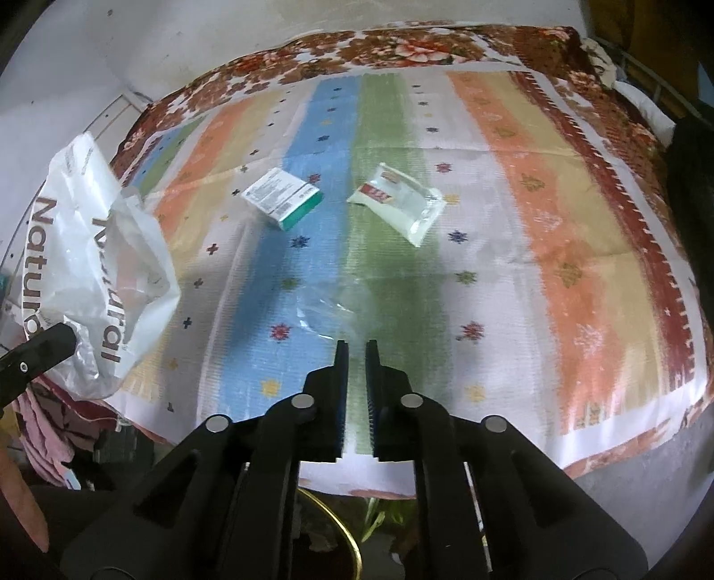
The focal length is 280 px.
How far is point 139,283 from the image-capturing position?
0.107 meters

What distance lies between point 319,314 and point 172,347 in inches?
8.08

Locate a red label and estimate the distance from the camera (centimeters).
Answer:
[378,193], 31.8 centimeters

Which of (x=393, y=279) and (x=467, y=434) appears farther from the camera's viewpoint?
(x=393, y=279)

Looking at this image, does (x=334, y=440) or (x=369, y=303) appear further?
(x=369, y=303)

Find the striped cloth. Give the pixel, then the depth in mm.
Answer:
(557,232), 273 mm

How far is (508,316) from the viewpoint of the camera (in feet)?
0.790

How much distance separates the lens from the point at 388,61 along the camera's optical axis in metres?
0.616

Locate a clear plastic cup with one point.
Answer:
(330,307)

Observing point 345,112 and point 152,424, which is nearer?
point 152,424

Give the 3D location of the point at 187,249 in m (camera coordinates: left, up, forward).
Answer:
(0.263, 0.052, 0.375)

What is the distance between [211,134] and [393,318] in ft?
2.198

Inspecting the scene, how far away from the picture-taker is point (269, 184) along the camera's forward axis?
365 millimetres

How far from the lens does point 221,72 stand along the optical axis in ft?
2.620

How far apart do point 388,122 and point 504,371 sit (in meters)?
0.439

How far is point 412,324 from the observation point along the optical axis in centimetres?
25.8

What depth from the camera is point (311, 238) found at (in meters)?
0.335

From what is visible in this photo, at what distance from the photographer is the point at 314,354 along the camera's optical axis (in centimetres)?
25.7

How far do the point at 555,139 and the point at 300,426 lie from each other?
0.575 meters

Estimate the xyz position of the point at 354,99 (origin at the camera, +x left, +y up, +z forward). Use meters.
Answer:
(-0.002, 0.403, 0.508)
